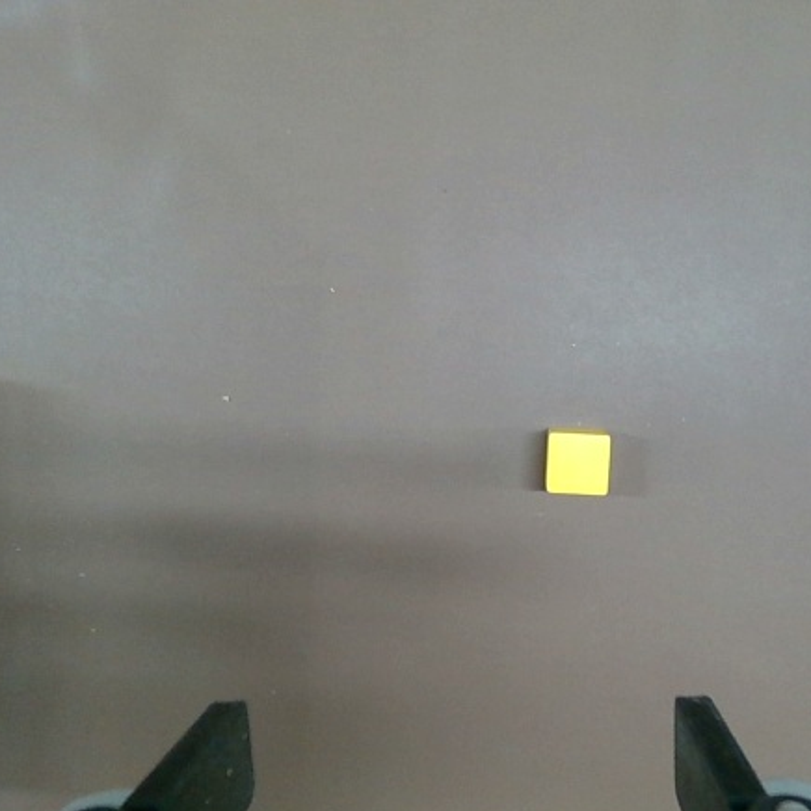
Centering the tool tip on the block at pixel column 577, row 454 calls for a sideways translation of 69 mm to the right.
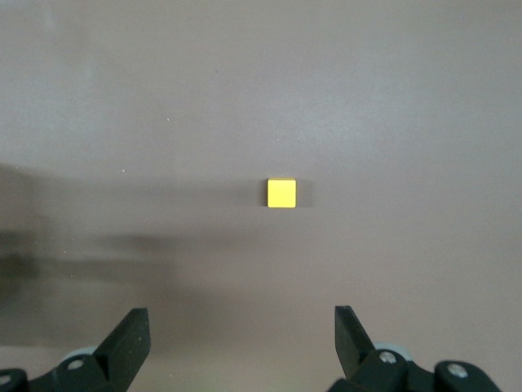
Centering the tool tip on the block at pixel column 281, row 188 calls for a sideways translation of 48 mm to the right.
